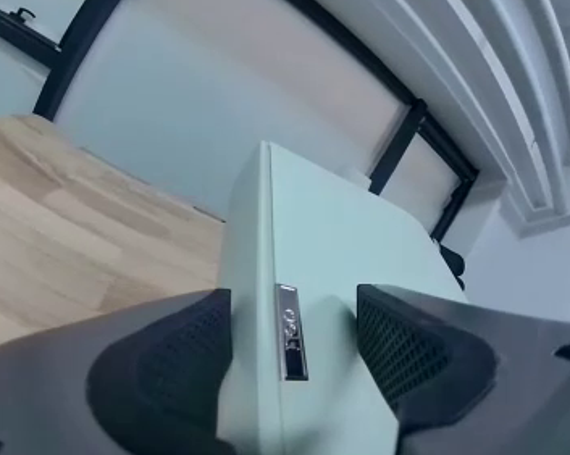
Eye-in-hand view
Prompt: Is a small silver tag visible? Answer yes or no.
Response: Yes.

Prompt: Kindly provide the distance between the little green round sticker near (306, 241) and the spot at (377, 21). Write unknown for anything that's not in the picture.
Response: unknown

Prompt: depth of the spot at (142, 47)
Response: 755 mm.

